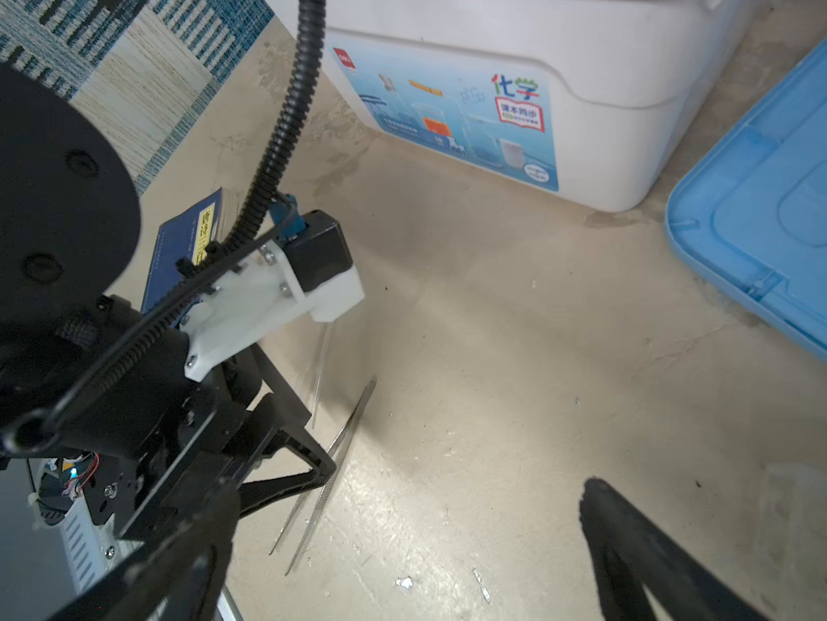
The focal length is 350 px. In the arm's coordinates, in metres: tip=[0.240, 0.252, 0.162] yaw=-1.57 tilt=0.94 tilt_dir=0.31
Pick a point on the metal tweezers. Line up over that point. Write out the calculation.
Metal tweezers: at (340, 445)
Where the gripper would land: (499, 483)
Offset right in the picture: about -0.118 m
Offset up in the picture: about 0.024 m
Picture right, in the arm's axes = (cos(yaw), sin(yaw)) = (cos(-1.57), sin(-1.57)) = (0.001, -1.000)
Picture up, in the arm's axes = (-sin(yaw), cos(yaw)) = (1.000, 0.001)
Move = offset right * picture right + offset up * picture up = -0.118 * (0.001, -1.000) + 0.024 * (1.000, 0.001) = (0.024, 0.118) m
Goal = tip + move = (0.240, 0.252) + (0.024, 0.118) = (0.264, 0.370) m
Length of the move = sqrt(0.024^2 + 0.118^2) = 0.120 m
Lined up before moving (within 0.02 m)? 0.120 >= 0.02, so no
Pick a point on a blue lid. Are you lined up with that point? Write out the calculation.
Blue lid: at (793, 212)
Where the gripper would land: (499, 483)
Offset right in the picture: about 0.182 m
Offset up in the picture: about 0.132 m
Picture right, in the arm's axes = (cos(yaw), sin(yaw)) = (cos(-1.57), sin(-1.57)) = (0.001, -1.000)
Picture up, in the arm's axes = (-sin(yaw), cos(yaw)) = (1.000, 0.001)
Move = offset right * picture right + offset up * picture up = 0.182 * (0.001, -1.000) + 0.132 * (1.000, 0.001) = (0.132, -0.182) m
Goal = tip + move = (0.240, 0.252) + (0.132, -0.182) = (0.372, 0.070) m
Length of the move = sqrt(0.132^2 + (-0.182)^2) = 0.225 m
Lined up (within 0.02 m)? 0.225 >= 0.02, so no
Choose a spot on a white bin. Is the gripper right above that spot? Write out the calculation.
White bin: at (556, 88)
Where the gripper would land: (499, 483)
Offset right in the picture: about 0.063 m
Offset up in the picture: about 0.161 m
Picture right, in the arm's axes = (cos(yaw), sin(yaw)) = (cos(-1.57), sin(-1.57)) = (0.001, -1.000)
Picture up, in the arm's axes = (-sin(yaw), cos(yaw)) = (1.000, 0.001)
Move = offset right * picture right + offset up * picture up = 0.063 * (0.001, -1.000) + 0.161 * (1.000, 0.001) = (0.161, -0.063) m
Goal = tip + move = (0.240, 0.252) + (0.161, -0.063) = (0.401, 0.189) m
Length of the move = sqrt(0.161^2 + (-0.063)^2) = 0.173 m
Lined up (within 0.02 m)? 0.173 >= 0.02, so no
